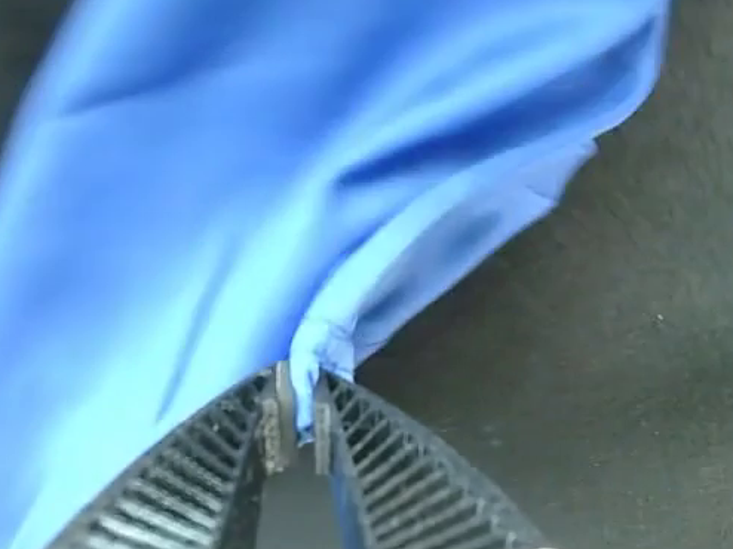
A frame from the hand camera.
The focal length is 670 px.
The camera depth at the blue shirt at pixel 272,168 is 18.2 cm.
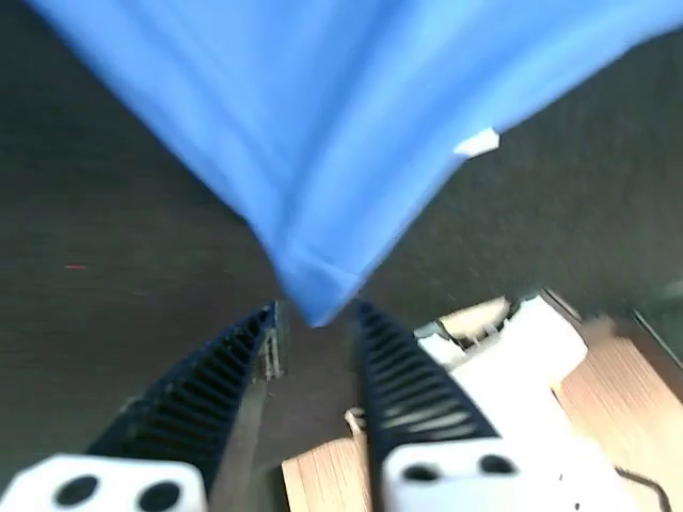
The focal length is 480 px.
The camera depth at the surface at 238,297 is 20.7 cm.
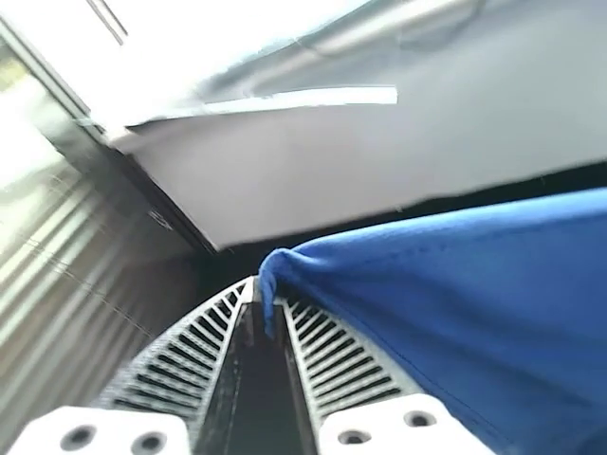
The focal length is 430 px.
The camera depth at the surface at 391,102 is 49.8 cm.
